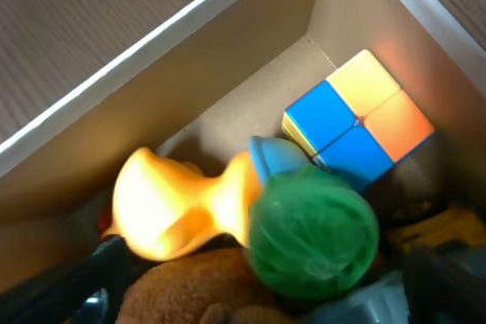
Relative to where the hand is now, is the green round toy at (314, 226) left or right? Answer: Right
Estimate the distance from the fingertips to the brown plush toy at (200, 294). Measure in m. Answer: 0.048 m
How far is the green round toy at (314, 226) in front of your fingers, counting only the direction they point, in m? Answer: 0.027 m
